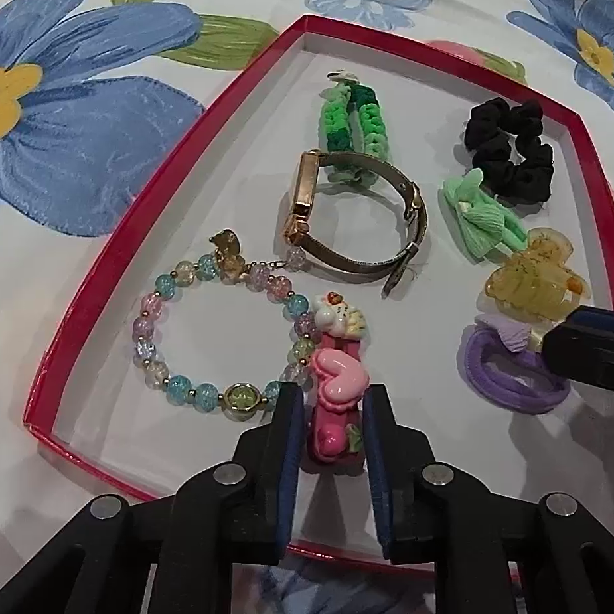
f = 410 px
In the real scene, the red-rimmed tray seen at <79, 321> and the black scrunchie seen at <492, 121> are separated by 23.5 centimeters, point to point.
The watch has a width of 5.7 centimeters.
The purple scrunchie seen at <500, 387> is at a depth of 14.6 centimeters.
The camera depth at the watch is 15.3 centimeters.
